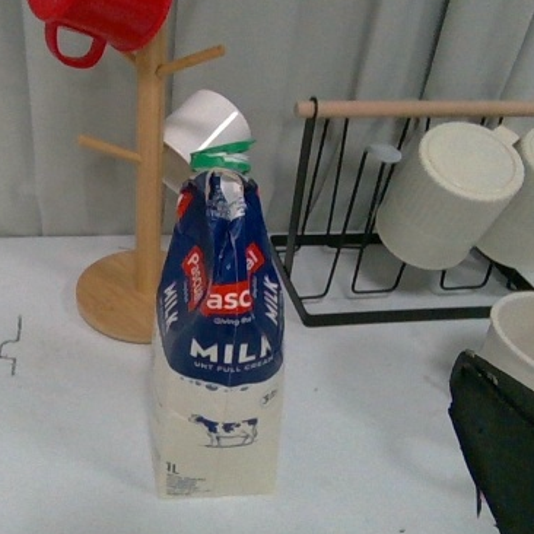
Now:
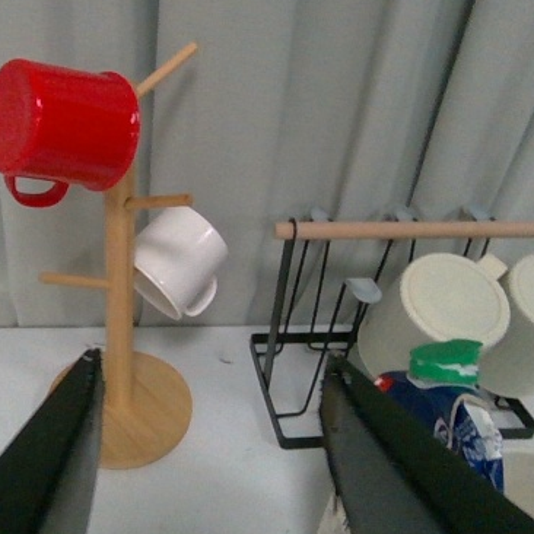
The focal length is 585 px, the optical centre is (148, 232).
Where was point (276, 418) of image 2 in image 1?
[299, 300]
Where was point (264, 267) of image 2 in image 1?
[282, 167]
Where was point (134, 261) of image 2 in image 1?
[164, 139]
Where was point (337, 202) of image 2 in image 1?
[353, 95]
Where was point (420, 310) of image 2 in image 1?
[440, 169]
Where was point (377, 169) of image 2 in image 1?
[391, 60]
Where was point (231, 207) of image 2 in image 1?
[251, 99]
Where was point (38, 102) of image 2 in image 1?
out of view
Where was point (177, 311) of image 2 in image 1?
hidden
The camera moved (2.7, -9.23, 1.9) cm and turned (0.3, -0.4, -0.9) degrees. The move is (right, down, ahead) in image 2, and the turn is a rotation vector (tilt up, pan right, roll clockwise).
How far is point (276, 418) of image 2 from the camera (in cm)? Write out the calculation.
In image 1: (299, 300)
Lens distortion: small
With the camera's turn undone = (299, 300) rotated by (-0.3, 0.4, 0.9) degrees = (302, 306)
Shift in y = 306 - 418 = -112 px
Pixels from centre = 306 - 232 = 74 px
Depth = (focal length * move down - pixels from centre * move ahead) / shift = (585 * (-9.23) - 74 * 1.9) / (-112) = (-5399.55 - 140.6) / (-112) = -5540.15 / (-112) = 49.5 cm
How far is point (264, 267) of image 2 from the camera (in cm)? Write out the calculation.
In image 1: (282, 167)
Lens distortion: small
With the camera's turn undone = (282, 167) rotated by (-0.3, 0.4, 0.9) degrees = (287, 172)
Shift in y = 172 - 267 = -95 px
Pixels from centre = 172 - 232 = -60 px
Depth = (focal length * move down - pixels from centre * move ahead) / shift = (585 * (-9.23) - (-60) * 1.9) / (-95) = (-5399.55 - (-114)) / (-95) = -5285.55 / (-95) = 55.6 cm
